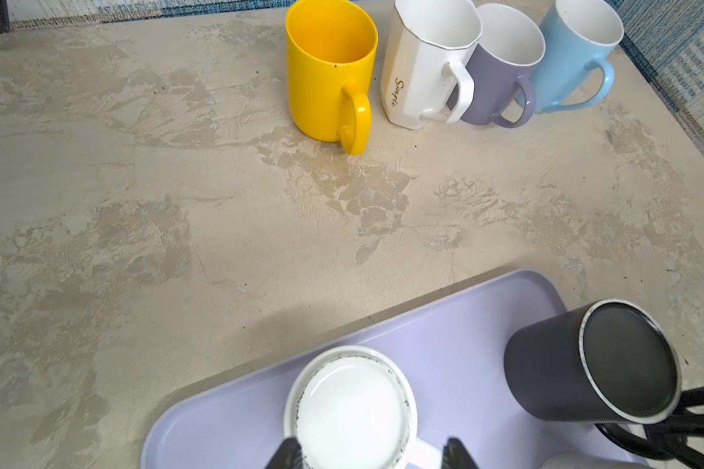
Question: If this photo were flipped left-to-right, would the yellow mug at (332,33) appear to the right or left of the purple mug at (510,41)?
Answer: right

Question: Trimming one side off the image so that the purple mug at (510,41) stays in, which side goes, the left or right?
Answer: left

